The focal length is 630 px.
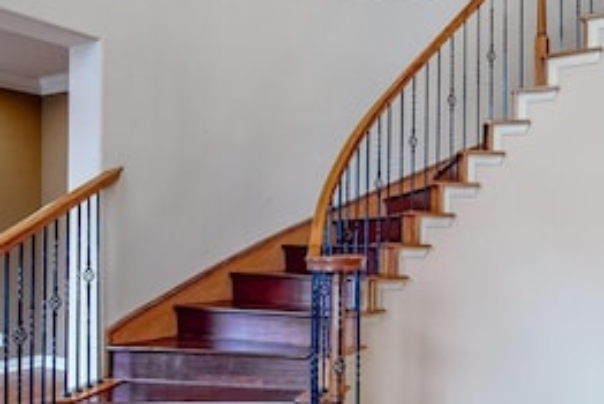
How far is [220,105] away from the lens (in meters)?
3.97

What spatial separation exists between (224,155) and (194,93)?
1.36 feet

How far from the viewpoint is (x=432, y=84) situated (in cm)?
479

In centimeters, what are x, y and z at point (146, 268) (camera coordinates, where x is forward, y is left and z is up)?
(354, 85, -38)

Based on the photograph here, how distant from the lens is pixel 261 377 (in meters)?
3.06

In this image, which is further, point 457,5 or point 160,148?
point 457,5

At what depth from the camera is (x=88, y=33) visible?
11.1 feet

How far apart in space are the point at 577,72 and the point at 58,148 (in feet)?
15.5

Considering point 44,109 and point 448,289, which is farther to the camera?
point 44,109

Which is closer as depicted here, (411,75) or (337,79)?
(411,75)

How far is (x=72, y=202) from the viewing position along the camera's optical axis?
3047 millimetres

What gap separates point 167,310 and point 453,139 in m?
2.48

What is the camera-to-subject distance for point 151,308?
3.54 meters

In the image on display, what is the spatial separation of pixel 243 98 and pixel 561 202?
6.75ft

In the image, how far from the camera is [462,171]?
3.55m

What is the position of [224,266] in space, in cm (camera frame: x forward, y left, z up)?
(395, 47, -41)

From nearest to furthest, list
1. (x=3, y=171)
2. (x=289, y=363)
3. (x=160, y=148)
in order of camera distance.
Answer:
(x=289, y=363)
(x=160, y=148)
(x=3, y=171)

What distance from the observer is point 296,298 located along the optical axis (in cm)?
361

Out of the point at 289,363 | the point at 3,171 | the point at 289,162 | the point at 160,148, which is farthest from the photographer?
the point at 3,171

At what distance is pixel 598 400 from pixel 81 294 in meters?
2.77

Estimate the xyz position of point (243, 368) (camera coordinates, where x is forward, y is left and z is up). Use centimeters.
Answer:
(309, 28, -83)

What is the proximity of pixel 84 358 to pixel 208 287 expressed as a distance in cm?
85

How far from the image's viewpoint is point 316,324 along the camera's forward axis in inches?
103
